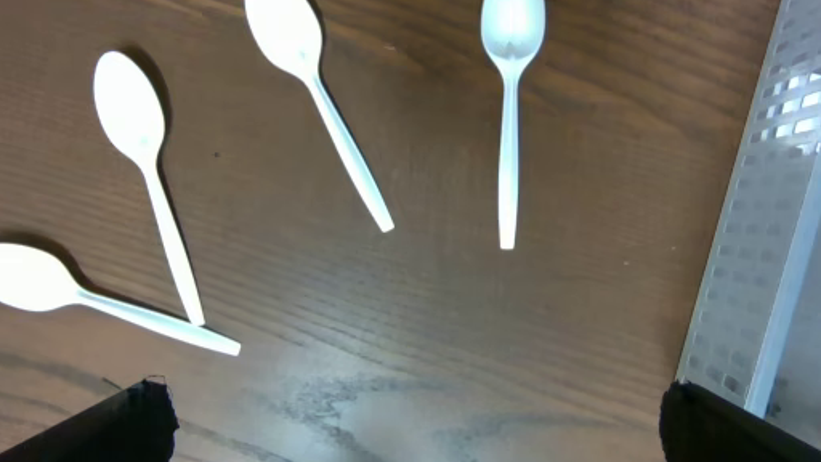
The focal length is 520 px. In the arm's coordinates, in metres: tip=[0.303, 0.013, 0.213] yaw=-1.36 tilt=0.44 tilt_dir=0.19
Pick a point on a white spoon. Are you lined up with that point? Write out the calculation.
White spoon: at (512, 4)
Where the gripper would land: (406, 277)
Gap right in the image ≈ 0.059 m
Gap up in the image ≈ 0.161 m
Image right, in the arm's axes = (cos(yaw), sin(yaw)) = (cos(-1.36), sin(-1.36)) = (0.209, -0.978)
Image up, in the arm's axes = (-sin(yaw), cos(yaw)) = (0.978, 0.209)
Move = gap right · image right + gap up · image up = 0.059 · (0.209, -0.978) + 0.161 · (0.978, 0.209) = (0.170, -0.024) m
Goal = tip + move = (0.303, 0.013) + (0.170, -0.024) = (0.473, -0.011) m
Distance to move = √(0.170² + (-0.024)²) = 0.172 m
Lined up (within 0.02 m)? 0.172 ≥ 0.02, so no
